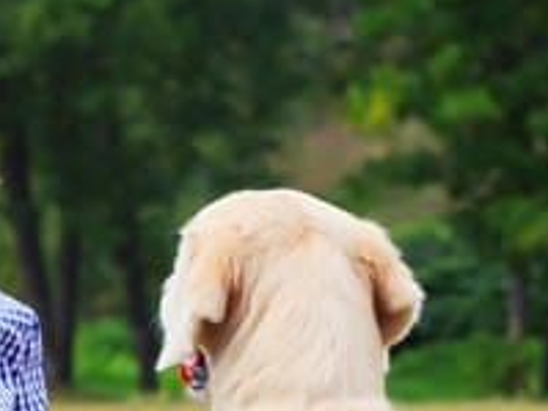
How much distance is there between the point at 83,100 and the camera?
28913 millimetres

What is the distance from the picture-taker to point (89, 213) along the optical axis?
30.9 m

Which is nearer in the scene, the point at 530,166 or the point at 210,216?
the point at 210,216

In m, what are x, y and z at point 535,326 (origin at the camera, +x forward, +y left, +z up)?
(38.46, -4.50, -2.10)

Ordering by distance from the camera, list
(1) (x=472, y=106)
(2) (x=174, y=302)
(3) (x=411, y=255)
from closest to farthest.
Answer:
(2) (x=174, y=302)
(1) (x=472, y=106)
(3) (x=411, y=255)

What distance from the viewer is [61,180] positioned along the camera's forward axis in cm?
3053

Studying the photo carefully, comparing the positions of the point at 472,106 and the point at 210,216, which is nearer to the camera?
the point at 210,216

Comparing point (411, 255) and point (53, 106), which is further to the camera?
point (411, 255)

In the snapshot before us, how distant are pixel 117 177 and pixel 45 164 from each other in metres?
1.18

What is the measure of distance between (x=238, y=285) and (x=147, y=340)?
29368mm

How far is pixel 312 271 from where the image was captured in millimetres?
4448

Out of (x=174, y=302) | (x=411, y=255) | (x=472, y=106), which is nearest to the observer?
(x=174, y=302)

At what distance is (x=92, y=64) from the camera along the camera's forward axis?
29598 mm

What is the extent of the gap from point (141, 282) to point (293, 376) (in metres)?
29.6

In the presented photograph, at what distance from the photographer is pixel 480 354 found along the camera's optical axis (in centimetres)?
3387

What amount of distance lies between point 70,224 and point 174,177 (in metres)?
1.68

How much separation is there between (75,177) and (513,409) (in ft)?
30.5

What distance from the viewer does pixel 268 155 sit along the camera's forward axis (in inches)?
1373

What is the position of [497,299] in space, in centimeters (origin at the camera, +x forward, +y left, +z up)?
(4000, -399, -169)

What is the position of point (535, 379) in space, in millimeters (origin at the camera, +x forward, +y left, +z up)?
(33773, -3954, -2639)

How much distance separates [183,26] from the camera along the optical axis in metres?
28.9

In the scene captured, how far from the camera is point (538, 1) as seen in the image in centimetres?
3153

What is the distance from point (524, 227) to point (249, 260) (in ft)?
84.9
